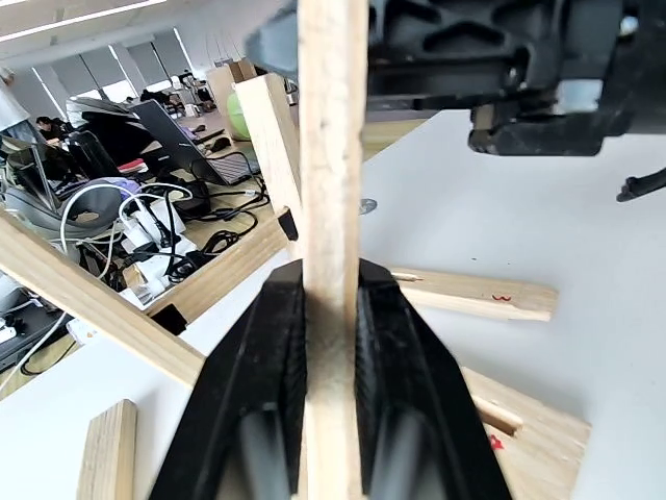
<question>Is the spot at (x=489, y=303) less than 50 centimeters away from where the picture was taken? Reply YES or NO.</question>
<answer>YES</answer>
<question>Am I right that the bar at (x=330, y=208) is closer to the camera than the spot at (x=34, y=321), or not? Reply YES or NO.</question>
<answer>YES</answer>
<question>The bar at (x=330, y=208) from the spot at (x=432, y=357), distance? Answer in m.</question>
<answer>About 0.037 meters, straight-line.</answer>
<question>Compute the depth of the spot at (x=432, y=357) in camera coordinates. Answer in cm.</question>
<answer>It's about 6.0 centimeters away.</answer>
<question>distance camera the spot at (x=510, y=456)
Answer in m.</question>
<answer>That's 0.204 meters.</answer>
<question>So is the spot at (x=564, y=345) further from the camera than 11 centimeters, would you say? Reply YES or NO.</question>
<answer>YES</answer>
